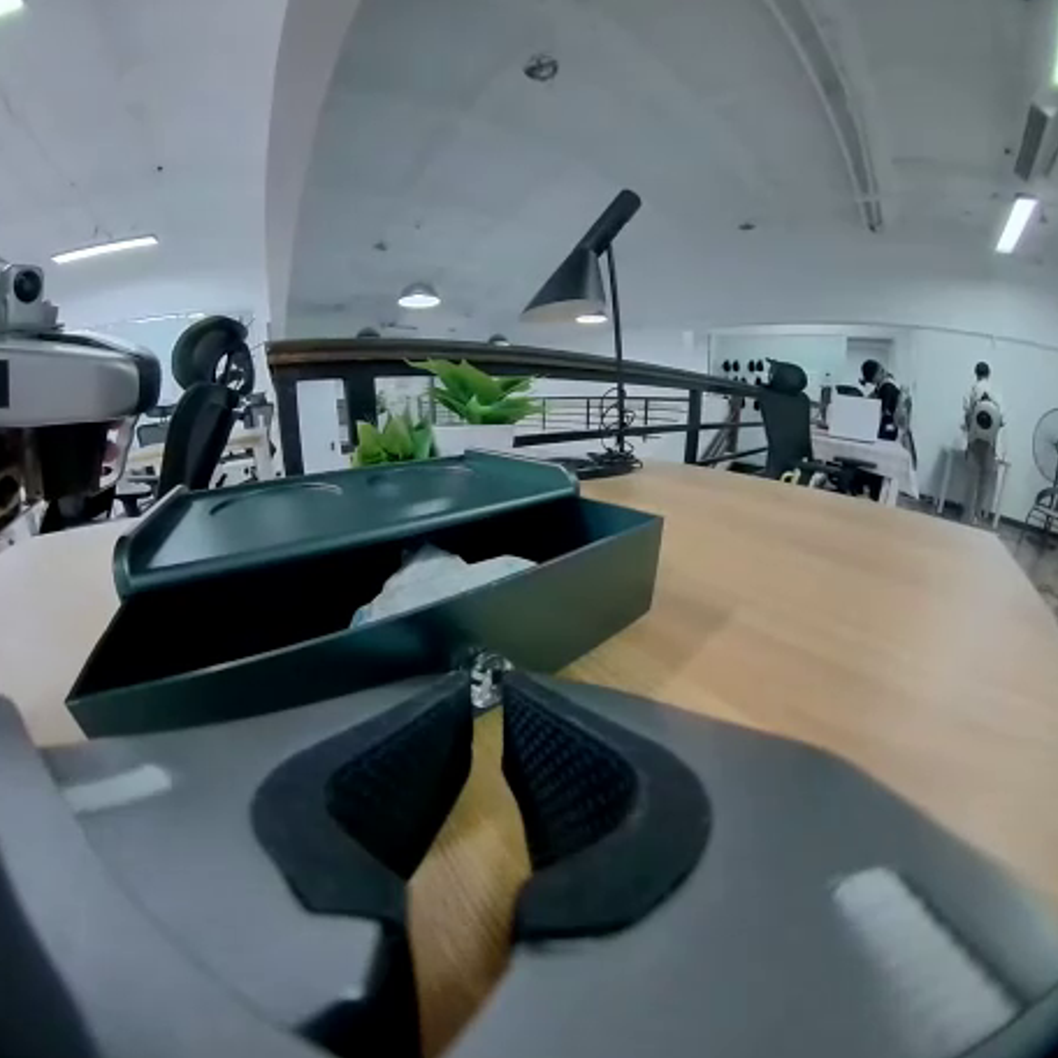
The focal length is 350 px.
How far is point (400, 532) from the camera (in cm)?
17.3
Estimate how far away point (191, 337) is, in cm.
50.9
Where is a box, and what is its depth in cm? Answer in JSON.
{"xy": [263, 562], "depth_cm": 14.0}
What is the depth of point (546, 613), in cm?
15.6
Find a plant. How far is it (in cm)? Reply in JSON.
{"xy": [479, 397], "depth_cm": 39.4}
